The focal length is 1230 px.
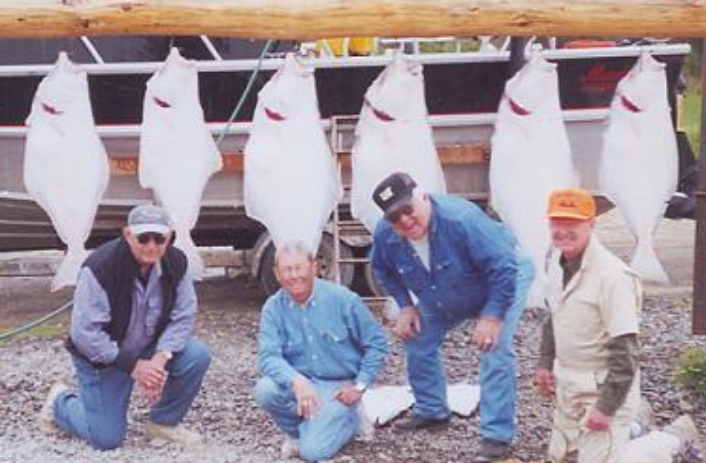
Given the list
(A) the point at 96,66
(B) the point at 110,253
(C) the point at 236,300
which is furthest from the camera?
(C) the point at 236,300

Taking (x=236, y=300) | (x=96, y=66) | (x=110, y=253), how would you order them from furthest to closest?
(x=236, y=300), (x=96, y=66), (x=110, y=253)

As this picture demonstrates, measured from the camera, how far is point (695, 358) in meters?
5.89

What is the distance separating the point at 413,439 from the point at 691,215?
3683 millimetres

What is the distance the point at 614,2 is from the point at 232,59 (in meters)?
3.51

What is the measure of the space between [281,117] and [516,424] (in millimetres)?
1718

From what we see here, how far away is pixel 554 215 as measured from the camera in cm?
451

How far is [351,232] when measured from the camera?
26.5 ft

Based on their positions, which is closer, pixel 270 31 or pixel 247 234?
pixel 270 31

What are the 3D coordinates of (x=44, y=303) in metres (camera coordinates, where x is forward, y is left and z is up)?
(8.89, 2.26, -0.53)

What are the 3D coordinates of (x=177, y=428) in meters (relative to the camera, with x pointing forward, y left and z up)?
(5.30, 0.76, -0.85)

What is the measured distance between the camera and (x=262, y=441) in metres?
5.35

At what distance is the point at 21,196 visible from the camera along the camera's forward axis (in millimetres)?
7880

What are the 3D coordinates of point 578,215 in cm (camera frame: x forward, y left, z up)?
(447, -81, 6)

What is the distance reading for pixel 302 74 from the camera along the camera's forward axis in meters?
5.48

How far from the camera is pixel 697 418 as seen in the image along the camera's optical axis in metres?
5.53

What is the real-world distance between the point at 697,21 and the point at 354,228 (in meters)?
3.12

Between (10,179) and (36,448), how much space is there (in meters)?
3.11

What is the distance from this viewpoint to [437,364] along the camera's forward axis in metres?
5.48

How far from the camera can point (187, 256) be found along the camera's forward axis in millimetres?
5233

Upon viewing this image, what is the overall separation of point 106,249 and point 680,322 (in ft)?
13.7

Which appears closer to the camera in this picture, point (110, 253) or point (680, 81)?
point (110, 253)

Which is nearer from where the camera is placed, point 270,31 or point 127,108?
point 270,31
